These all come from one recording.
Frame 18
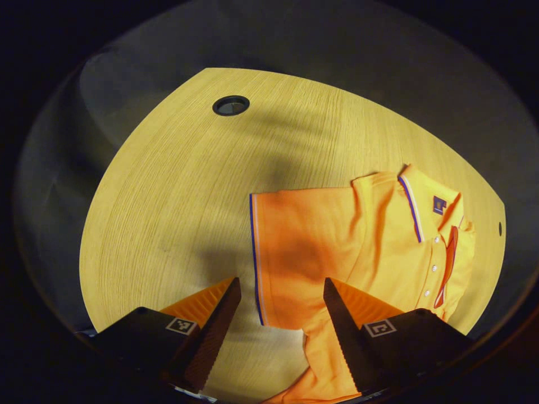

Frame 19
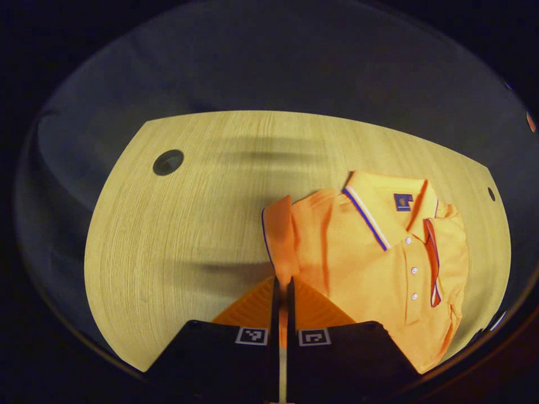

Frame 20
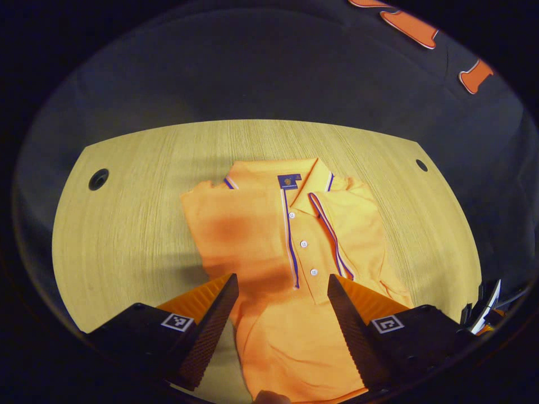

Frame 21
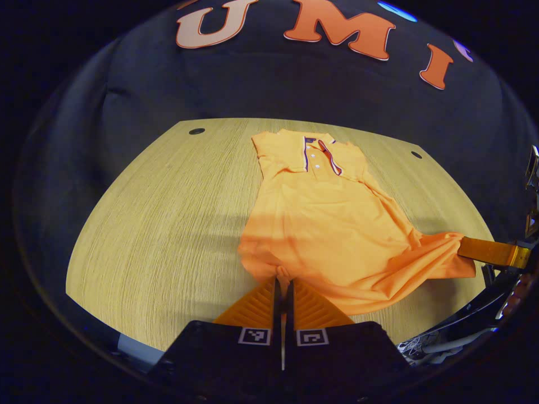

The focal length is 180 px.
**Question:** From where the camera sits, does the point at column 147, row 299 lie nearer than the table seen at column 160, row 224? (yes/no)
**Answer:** yes

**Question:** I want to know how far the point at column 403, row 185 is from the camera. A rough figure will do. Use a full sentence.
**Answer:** Seen from the camera, the point at column 403, row 185 lies at a depth of 360 mm.

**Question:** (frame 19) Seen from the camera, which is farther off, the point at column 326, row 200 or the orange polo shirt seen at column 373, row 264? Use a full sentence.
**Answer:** Ranking the point at column 326, row 200 and the orange polo shirt seen at column 373, row 264 by depth, the farther comes out as the point at column 326, row 200.

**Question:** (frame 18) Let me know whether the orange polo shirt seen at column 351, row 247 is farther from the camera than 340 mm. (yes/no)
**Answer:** no

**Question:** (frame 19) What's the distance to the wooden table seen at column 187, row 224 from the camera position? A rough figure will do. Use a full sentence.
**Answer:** The range from the camera to the wooden table seen at column 187, row 224 is 201 mm.

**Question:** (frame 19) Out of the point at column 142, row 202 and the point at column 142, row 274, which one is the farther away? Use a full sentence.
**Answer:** As for the point at column 142, row 202 and the point at column 142, row 274, the farther away is the point at column 142, row 202.

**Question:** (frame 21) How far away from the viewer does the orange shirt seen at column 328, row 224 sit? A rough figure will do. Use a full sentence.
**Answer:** From the lens, the orange shirt seen at column 328, row 224 is about 266 mm away.

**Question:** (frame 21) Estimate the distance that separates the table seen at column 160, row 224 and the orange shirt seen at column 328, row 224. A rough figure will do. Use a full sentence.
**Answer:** Taking depth into account, the table seen at column 160, row 224 and the orange shirt seen at column 328, row 224 are 274 mm apart.

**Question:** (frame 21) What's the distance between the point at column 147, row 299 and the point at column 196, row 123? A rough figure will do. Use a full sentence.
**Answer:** From the point at column 147, row 299 to the point at column 196, row 123 it is 673 mm.

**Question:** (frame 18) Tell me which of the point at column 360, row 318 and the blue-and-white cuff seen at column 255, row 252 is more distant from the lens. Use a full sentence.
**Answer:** Of the pair the point at column 360, row 318 and the blue-and-white cuff seen at column 255, row 252, the one farther out is the blue-and-white cuff seen at column 255, row 252.

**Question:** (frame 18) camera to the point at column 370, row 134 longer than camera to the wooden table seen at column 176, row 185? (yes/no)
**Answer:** yes

